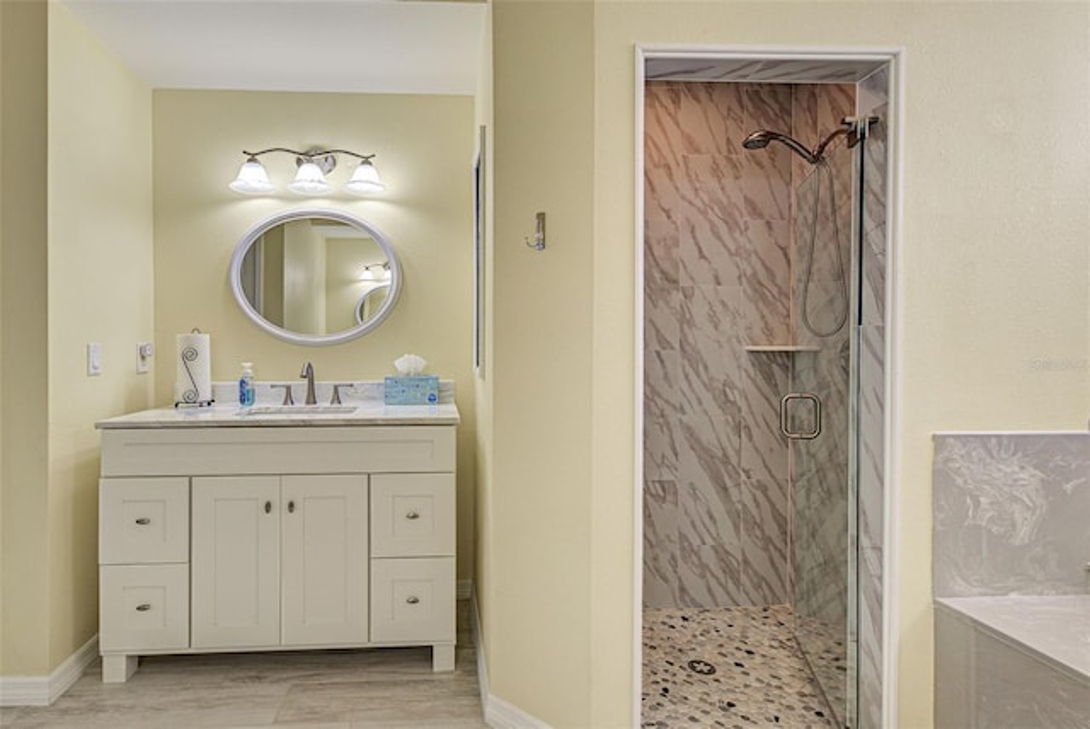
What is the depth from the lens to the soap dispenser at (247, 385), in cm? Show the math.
Edges: (246, 362), (246, 408)
Physical size across the line of sight ≈ 20.0 cm
Size in pixels = 408 − 362 = 46 px
Focal length ≈ 730 px
Distance = focal length × physical size / size in pixels = 730 × 20.0 / 46 = 317.4 cm
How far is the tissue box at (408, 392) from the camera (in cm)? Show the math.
Edges: (383, 390), (439, 390)
Physical size across the line of sight ≈ 24.5 cm
Size in pixels = 439 − 383 = 56 px
Distance = focal length × physical size / size in pixels = 730 × 24.5 / 56 = 319.4 cm
